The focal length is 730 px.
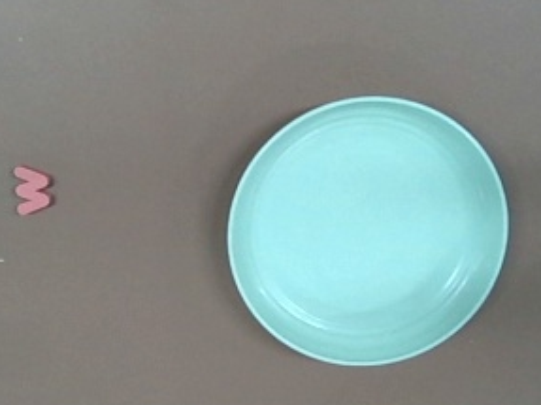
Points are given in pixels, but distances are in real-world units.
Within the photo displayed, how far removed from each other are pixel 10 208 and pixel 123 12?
165 mm

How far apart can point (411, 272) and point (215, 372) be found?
0.170 metres

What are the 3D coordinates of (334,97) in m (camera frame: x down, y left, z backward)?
(-0.073, -0.044, -0.522)

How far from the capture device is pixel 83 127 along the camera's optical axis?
52.1 centimetres

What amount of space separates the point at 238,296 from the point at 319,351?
7.4cm

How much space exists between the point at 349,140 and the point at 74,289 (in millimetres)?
234

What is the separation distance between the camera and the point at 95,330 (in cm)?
55.6

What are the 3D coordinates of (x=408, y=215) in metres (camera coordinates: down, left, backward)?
(0.010, -0.099, -0.537)

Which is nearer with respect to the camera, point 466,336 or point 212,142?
point 212,142

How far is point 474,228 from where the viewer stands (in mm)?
534

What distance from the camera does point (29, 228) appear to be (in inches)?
21.10

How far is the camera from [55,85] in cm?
51.3

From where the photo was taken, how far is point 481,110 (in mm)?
528

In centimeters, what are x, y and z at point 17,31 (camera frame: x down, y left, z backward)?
(-11.8, 17.5, -50.4)

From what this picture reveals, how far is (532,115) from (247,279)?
233 millimetres

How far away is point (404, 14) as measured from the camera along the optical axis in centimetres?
51.1

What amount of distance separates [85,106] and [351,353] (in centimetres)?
26.5

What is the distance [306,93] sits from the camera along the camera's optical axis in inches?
20.50

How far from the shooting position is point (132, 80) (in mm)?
514
